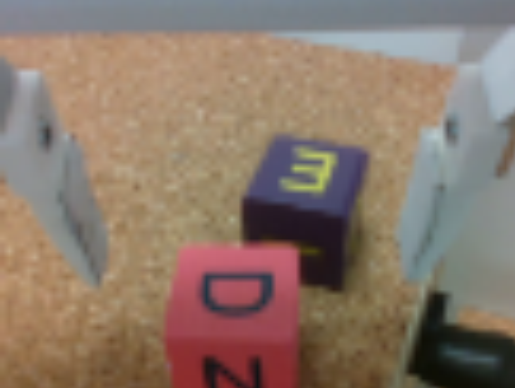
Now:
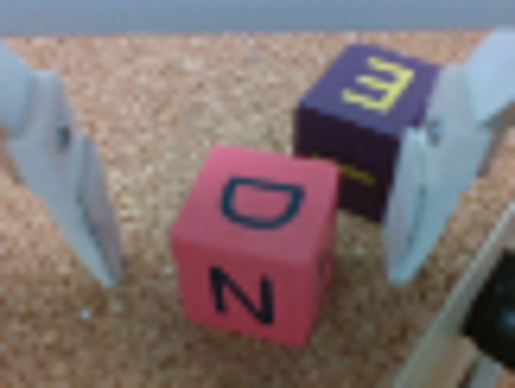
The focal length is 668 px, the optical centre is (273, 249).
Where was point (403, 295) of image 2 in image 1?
[366, 349]
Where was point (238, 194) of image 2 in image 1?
[214, 288]
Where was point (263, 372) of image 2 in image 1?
out of view
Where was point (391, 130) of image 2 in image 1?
[331, 209]
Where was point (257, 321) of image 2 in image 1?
out of view
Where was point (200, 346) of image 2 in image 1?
out of view
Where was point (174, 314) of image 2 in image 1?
out of view
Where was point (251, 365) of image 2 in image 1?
out of view
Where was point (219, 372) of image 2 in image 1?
out of view
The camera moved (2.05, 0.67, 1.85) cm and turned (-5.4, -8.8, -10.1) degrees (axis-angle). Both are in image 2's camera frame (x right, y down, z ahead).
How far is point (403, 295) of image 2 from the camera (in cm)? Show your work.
Same point in image 1: (366, 349)
Lens distortion: small
Corrected for the turn = (366, 349) rotated by (5.4, 8.8, 10.1) degrees = (458, 312)
Shift in x = 458 - 403 = 55 px
Pixels from centre = 458 - 273 = 185 px
Depth = (focal length × move right - pixels from centre × move ahead) / shift = (668 × 2.05 - 185 × 1.85) / 55 = (1369.4 - 342.25) / 55 = 1027.15 / 55 = 18.7 cm
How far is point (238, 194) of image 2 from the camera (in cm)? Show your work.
Same point in image 1: (214, 288)
Lens distortion: small
Corrected for the turn = (214, 288) rotated by (5.4, 8.8, 10.1) degrees = (316, 223)
Shift in x = 316 - 238 = 78 px
Pixels from centre = 316 - 273 = 43 px
Depth = (focal length × move right - pixels from centre × move ahead) / shift = (668 × 2.05 - 43 × 1.85) / 78 = (1369.4 - 79.55) / 78 = 1289.85 / 78 = 16.5 cm
